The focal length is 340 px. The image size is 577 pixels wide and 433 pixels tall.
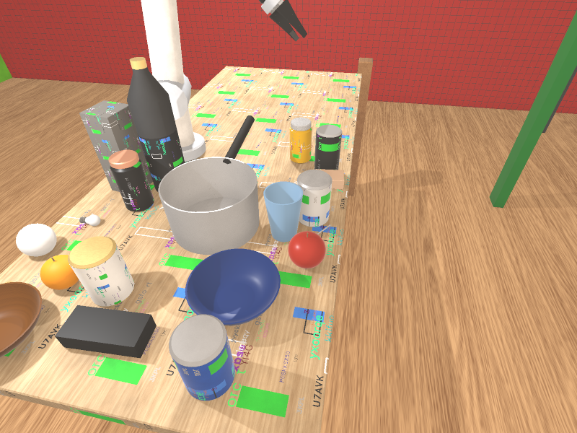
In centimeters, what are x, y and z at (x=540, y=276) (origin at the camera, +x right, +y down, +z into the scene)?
(117.0, 28.0, 157.9)

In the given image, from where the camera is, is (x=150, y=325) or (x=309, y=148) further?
(x=309, y=148)

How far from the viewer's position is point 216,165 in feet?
2.583

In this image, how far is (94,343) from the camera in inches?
20.59

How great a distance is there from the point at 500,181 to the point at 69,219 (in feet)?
6.726

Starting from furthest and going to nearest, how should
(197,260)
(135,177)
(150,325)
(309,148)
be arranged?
(309,148) → (135,177) → (197,260) → (150,325)

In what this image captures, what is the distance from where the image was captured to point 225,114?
4.028 feet

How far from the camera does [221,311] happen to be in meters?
0.593

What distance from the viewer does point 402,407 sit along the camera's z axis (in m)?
1.156

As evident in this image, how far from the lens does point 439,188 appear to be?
211.2 centimetres

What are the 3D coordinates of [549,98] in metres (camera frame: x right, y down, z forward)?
(1.190, -0.538, 1.552)

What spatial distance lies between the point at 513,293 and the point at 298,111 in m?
1.233

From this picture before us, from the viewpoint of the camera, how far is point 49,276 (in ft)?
1.964

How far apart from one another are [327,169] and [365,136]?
1887mm

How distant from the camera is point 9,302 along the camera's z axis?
59.8cm

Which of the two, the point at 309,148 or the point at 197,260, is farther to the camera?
the point at 309,148

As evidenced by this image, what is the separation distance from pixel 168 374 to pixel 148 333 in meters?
0.077
